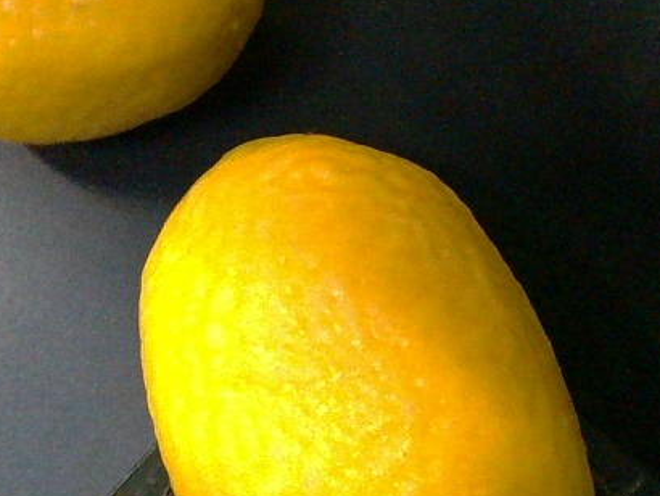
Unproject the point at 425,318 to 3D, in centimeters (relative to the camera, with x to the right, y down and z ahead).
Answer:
(1.0, 0.7, 6.4)

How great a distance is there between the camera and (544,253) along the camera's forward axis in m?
0.13

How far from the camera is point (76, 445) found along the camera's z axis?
0.12 m

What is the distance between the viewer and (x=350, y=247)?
0.07 m

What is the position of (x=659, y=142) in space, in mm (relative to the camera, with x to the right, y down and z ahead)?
(69, -22, 136)

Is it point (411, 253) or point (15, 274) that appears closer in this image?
point (411, 253)

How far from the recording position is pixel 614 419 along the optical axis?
12.0cm

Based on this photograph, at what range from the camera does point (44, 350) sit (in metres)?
0.13

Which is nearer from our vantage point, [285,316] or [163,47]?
[285,316]

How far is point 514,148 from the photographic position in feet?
0.45

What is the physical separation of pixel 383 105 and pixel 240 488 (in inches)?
3.74

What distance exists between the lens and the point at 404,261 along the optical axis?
0.219ft

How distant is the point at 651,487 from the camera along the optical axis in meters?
0.07

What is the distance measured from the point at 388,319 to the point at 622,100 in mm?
101

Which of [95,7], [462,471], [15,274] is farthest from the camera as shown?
[15,274]

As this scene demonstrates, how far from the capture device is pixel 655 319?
125mm

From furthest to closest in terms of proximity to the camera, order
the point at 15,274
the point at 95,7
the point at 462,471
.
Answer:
1. the point at 15,274
2. the point at 95,7
3. the point at 462,471

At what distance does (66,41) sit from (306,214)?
46 mm

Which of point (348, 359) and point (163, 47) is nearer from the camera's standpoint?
point (348, 359)

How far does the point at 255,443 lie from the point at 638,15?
0.431 ft

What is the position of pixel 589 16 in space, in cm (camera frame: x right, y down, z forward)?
(5.7, -5.1, 14.4)

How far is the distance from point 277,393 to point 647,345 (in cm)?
9.1

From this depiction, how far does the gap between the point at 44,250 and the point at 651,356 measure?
0.12 m
